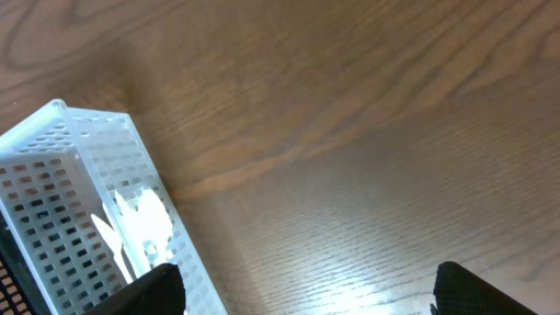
How far to the side of the end effector does the white basket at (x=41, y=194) lie, in m? Roughly is fine. Tell me briefly.
Answer:
For the white basket: 0.28m left.
how far ahead along the gripper direction is the white basket
Give it in m. Roughly is fine. Tell me briefly.
Answer:
Close to 0.25m.
